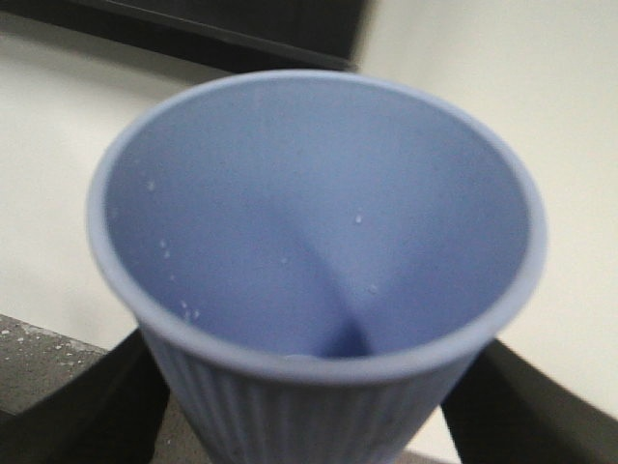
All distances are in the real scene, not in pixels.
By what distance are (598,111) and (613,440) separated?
12.57 inches

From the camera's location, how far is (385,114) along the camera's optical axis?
0.12 metres

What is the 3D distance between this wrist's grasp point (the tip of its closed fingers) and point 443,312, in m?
0.03

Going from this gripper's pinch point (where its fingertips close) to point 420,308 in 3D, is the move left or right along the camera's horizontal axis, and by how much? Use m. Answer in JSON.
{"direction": "right", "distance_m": 0.026}

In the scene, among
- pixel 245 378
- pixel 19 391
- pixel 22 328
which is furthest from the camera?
pixel 22 328

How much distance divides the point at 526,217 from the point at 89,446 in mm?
81

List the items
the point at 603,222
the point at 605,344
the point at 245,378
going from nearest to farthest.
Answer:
the point at 245,378
the point at 603,222
the point at 605,344

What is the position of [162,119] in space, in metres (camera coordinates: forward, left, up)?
(0.112, 0.034, 0.024)

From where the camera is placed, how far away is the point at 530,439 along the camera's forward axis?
2.95 inches

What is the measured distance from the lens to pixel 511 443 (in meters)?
0.08

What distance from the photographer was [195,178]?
125 millimetres

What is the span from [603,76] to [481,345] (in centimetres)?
31.6

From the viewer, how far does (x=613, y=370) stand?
1.279 feet

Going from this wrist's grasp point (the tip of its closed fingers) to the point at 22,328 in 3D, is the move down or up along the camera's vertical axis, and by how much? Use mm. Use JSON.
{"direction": "down", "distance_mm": 77}

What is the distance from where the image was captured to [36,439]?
0.217 feet

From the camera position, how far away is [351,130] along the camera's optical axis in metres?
0.12

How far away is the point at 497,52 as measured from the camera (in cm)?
32.2

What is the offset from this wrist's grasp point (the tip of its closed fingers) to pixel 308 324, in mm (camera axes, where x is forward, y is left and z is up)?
(45, 2, -3)

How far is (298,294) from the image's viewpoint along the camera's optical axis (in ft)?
0.51

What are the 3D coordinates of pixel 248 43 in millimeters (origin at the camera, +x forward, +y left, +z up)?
(291, 35, 108)

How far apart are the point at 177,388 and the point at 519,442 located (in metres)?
0.06

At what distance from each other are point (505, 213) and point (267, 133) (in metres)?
0.07

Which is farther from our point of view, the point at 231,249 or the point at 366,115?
the point at 231,249

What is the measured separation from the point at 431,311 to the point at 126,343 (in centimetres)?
6.9

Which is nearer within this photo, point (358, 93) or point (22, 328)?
point (358, 93)

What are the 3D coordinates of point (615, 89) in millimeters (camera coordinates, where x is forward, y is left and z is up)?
(317, -204, 87)

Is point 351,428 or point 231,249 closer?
point 351,428
